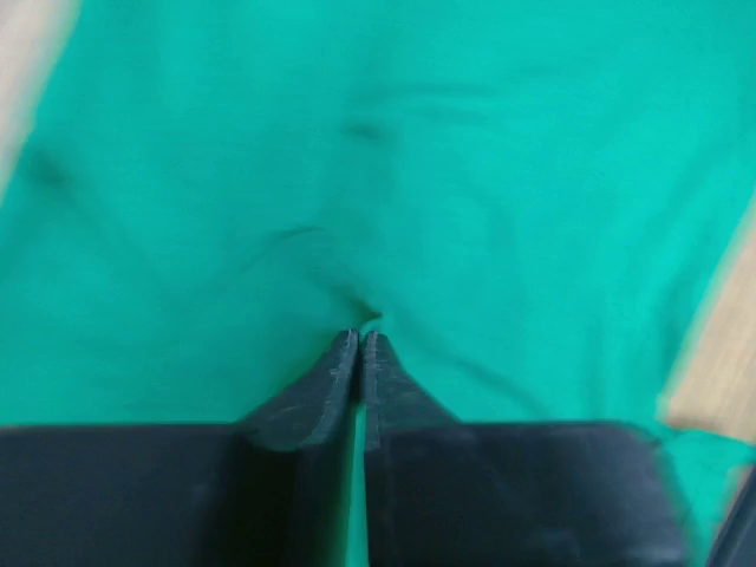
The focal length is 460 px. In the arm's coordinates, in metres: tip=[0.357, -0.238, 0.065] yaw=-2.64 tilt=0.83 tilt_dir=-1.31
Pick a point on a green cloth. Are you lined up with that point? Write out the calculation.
Green cloth: pixel (508, 186)
Where the gripper would land if lowered vertically: (337, 317)
Offset right in the image: about 0.081 m
Offset up in the image: about 0.058 m
Image right, in the arm's axes = (cos(yaw), sin(yaw)) = (cos(-2.64), sin(-2.64)) = (-0.877, -0.481)
Image up, in the arm's axes = (-sin(yaw), cos(yaw)) = (0.481, -0.877)
Move = offset right * image right + offset up * image up = 0.081 * (-0.877, -0.481) + 0.058 * (0.481, -0.877) = (-0.043, -0.090) m
Target = tip + move = (0.357, -0.238) + (-0.043, -0.090) = (0.314, -0.328) m
Distance to move = sqrt((-0.043)^2 + (-0.090)^2) = 0.100 m
Lined up (within 0.02 m)? 0.100 >= 0.02, so no
